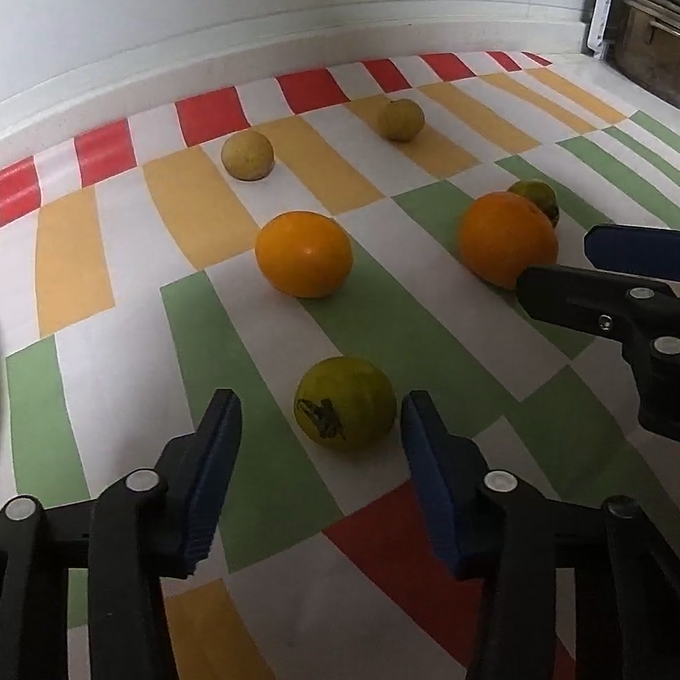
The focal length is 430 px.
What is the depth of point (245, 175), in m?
0.214
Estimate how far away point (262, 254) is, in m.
0.155
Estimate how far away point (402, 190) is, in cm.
21.2
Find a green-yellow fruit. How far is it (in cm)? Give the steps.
Location: (343, 401)
Endpoints: (339, 450), (351, 357)
Span in the image = sqrt((351 - 339)^2 + (450 - 357)^2) = 94 px
True span: about 2.6 cm
Depth = focal length * true span / span in the image = 430 * 2.6 / 94 = 11.9 cm
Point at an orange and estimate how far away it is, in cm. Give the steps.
Location: (304, 253)
Endpoints: (255, 254), (352, 254)
Span in the image = 352 - 255 = 97 px
True span: about 3.5 cm
Depth = focal length * true span / span in the image = 430 * 3.5 / 97 = 15.5 cm
